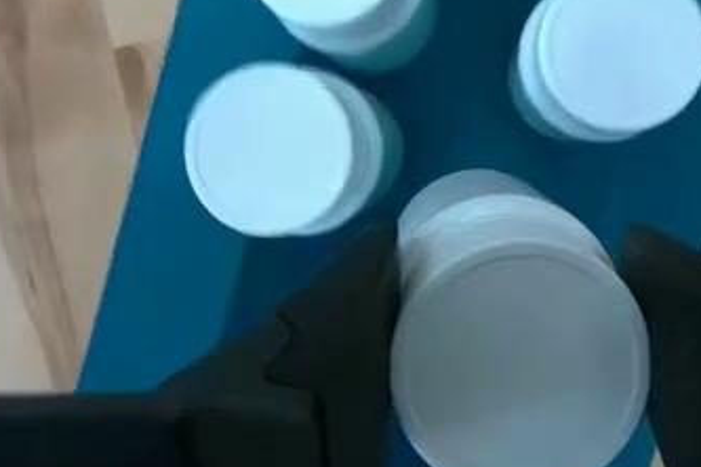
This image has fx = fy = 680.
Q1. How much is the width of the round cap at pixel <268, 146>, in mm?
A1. 34 millimeters.

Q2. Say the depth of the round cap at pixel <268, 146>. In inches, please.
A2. 6 inches.

